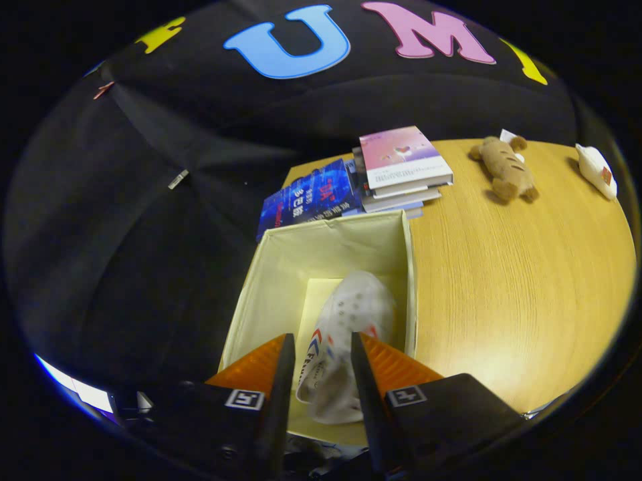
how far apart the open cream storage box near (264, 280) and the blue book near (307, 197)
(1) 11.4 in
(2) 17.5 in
1
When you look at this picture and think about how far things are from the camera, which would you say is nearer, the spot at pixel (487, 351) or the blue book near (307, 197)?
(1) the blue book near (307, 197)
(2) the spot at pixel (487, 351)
2
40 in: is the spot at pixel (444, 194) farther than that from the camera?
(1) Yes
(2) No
2
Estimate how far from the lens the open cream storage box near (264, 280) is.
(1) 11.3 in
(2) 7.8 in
1
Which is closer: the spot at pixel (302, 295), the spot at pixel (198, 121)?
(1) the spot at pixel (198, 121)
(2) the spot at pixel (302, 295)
2
